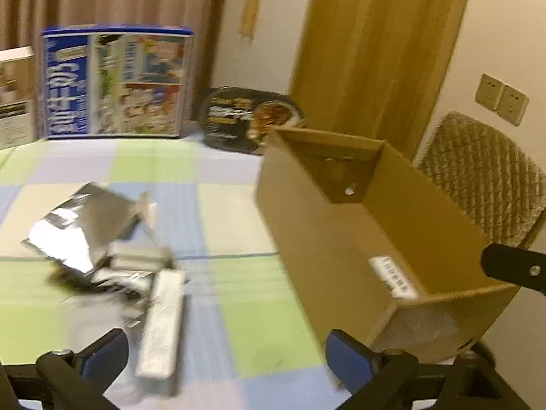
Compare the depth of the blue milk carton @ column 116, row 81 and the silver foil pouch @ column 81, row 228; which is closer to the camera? It's the silver foil pouch.
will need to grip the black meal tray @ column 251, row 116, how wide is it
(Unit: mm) Looks like 163 millimeters.
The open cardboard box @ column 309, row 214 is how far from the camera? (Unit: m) Maybe 0.360 meters.
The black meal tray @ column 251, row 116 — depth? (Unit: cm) It's 64.3 centimeters away.
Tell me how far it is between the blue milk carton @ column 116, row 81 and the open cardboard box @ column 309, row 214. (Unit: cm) The distance is about 45.2 centimeters.
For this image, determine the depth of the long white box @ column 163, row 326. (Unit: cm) It's roughly 29.8 centimeters from the lens.
